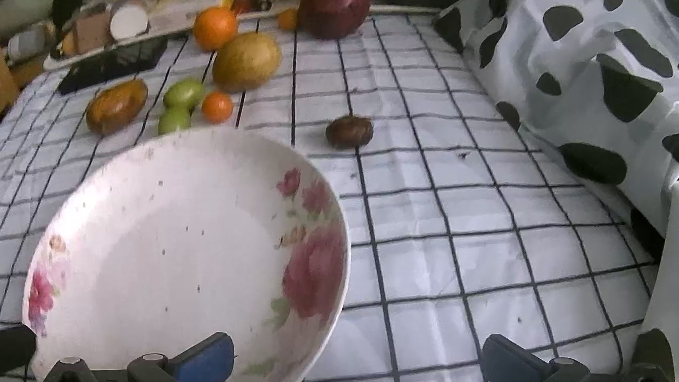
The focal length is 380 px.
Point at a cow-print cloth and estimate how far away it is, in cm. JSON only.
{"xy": [624, 51], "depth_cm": 25.0}
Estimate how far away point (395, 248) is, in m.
0.224
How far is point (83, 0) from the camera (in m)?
0.567
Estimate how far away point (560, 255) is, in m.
0.223
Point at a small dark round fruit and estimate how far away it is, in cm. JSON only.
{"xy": [351, 131], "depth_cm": 25.9}
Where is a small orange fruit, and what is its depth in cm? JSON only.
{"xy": [216, 24], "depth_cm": 33.7}
